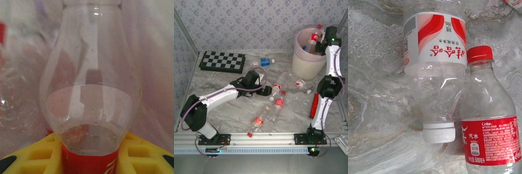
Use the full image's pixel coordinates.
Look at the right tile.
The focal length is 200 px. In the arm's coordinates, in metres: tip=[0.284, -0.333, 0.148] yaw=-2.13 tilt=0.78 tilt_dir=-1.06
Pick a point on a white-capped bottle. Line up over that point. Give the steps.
White-capped bottle: pixel (435, 55)
Spot straight below the gripper: (381, 144)
Gap right in the picture ≈ 0.030 m
Gap up in the picture ≈ 0.080 m
Picture right, in the arm's axes = (cos(yaw), sin(yaw)) = (cos(-2.13), sin(-2.13)) = (-0.531, -0.848)
Picture up, in the arm's axes = (-sin(yaw), cos(yaw)) = (0.848, -0.531)
Move = gap right × picture right + gap up × picture up = 0.030 × (-0.531, -0.848) + 0.080 × (0.848, -0.531) = (0.052, -0.068) m
Goal = tip + move = (0.284, -0.333) + (0.052, -0.068) = (0.336, -0.401) m
Distance to move = √(0.052² + (-0.068)²) = 0.086 m
Already lined up (within 0.02 m)? 0.086 ≥ 0.02, so no
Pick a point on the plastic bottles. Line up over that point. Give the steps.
Plastic bottles: pixel (490, 131)
Spot straight below the gripper: (381, 144)
Gap right in the picture ≈ 0.097 m
Gap up in the picture ≈ 0.013 m
Picture right, in the arm's axes = (cos(yaw), sin(yaw)) = (cos(-2.13), sin(-2.13)) = (-0.531, -0.848)
Picture up, in the arm's axes = (-sin(yaw), cos(yaw)) = (0.848, -0.531)
Move = gap right × picture right + gap up × picture up = 0.097 × (-0.531, -0.848) + 0.013 × (0.848, -0.531) = (-0.040, -0.089) m
Goal = tip + move = (0.284, -0.333) + (-0.040, -0.089) = (0.244, -0.422) m
Distance to move = √((-0.040)² + (-0.089)²) = 0.098 m
Already lined up (within 0.02 m)? 0.098 ≥ 0.02, so no
